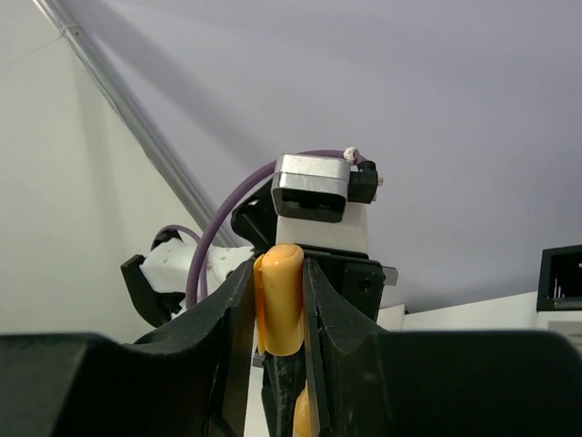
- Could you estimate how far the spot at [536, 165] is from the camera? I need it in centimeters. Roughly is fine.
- Approx. 50cm
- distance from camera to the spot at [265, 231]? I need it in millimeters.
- Approx. 294mm
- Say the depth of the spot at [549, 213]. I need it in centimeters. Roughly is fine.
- Approx. 52cm
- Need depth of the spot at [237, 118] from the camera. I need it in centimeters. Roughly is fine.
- Approx. 65cm
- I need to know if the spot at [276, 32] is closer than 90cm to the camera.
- Yes
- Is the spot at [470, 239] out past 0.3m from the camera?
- Yes
